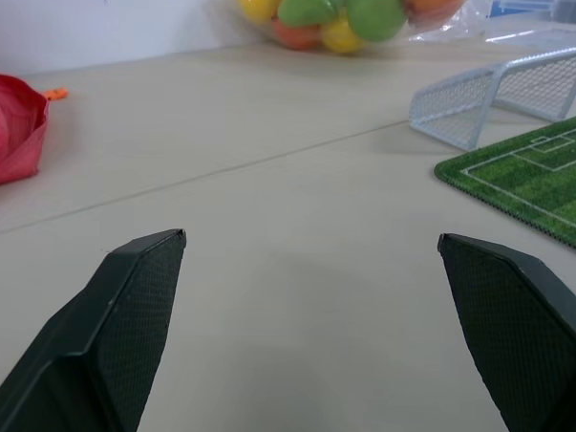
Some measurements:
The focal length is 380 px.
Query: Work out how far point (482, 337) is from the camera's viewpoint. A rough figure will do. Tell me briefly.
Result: Approximately 80mm.
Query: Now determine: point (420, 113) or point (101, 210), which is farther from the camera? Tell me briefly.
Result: Farther: point (420, 113)
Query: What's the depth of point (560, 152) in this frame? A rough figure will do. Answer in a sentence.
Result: Its depth is about 251mm.
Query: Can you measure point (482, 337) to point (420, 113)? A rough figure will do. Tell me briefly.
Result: Roughly 253mm in a straight line.
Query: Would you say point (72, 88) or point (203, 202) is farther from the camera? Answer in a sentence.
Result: Point (72, 88), it's more distant.
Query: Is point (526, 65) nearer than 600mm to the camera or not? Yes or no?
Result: yes
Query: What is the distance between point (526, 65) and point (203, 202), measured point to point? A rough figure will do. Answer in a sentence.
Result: My estimate is 219mm.
